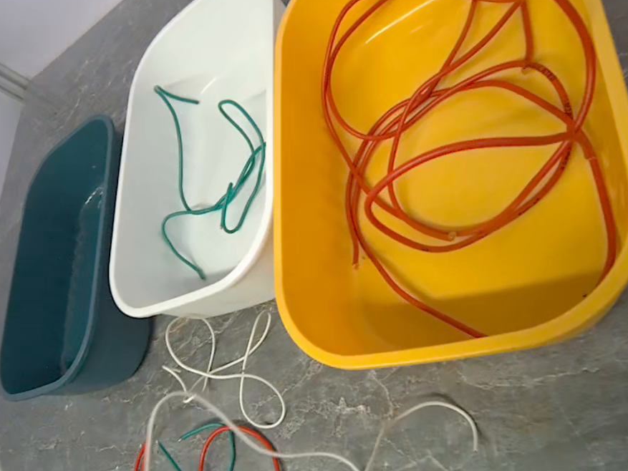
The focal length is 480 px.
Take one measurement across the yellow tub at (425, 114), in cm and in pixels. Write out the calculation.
Real size ≈ 17.3 cm
Opposite edges: (275, 132), (627, 92)
Size in pixels = √((627 − 275)² + (132 − 92)²) = 354 px
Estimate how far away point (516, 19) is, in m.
0.28
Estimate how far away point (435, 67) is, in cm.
30.1
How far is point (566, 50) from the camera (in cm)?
25.1
